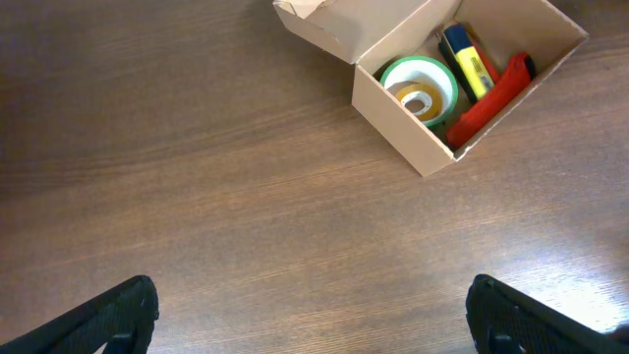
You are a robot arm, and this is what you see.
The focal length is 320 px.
**If the photo is trimmed a little at a time from the top, which of the lid at [344, 25] or the small yellow tape roll at [420, 92] gets cut off first?**
the lid

**Seen from the camera, would moving rightward make the gripper's sideways miss of the small yellow tape roll at [420, 92] worse?**
no

**If the robot kept only the right half of the image, would the small yellow tape roll at [420, 92] still be visible?**
yes

